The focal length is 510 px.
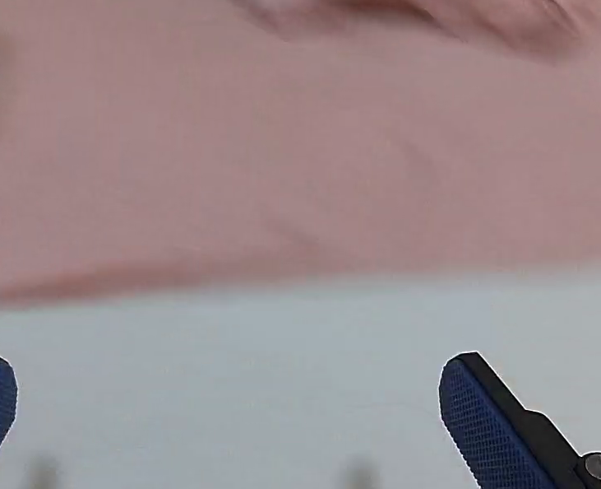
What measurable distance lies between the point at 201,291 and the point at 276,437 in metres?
0.070

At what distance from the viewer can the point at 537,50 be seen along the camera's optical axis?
0.426 metres

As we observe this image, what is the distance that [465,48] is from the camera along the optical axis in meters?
0.416

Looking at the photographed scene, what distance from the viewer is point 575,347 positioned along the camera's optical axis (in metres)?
0.195

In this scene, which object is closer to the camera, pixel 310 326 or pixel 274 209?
pixel 310 326

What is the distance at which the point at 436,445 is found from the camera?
16.8 cm

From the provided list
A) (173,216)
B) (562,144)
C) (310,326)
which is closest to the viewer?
(310,326)

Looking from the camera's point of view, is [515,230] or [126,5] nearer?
[515,230]

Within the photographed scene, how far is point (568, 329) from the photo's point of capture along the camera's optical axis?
201mm

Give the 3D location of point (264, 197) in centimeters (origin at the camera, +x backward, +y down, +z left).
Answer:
(-26.8, -2.5, 1.9)

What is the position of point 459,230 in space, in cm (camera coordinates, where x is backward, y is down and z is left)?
(-25.7, -0.7, -8.4)

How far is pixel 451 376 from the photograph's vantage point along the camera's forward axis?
108 millimetres

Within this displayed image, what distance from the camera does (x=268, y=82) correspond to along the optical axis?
354 millimetres

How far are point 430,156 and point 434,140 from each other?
1.9 centimetres

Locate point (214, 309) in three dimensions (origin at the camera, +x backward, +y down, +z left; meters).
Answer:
(-0.202, 0.026, 0.034)

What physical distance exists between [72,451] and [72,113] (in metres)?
0.250

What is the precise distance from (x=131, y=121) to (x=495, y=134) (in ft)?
0.804

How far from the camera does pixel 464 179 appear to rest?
28.6 cm

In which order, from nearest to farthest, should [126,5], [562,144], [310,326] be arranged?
[310,326]
[562,144]
[126,5]

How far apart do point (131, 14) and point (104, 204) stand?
27.8 cm

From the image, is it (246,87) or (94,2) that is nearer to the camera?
(246,87)

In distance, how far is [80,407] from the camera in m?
0.167

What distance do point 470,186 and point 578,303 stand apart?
9.9 centimetres
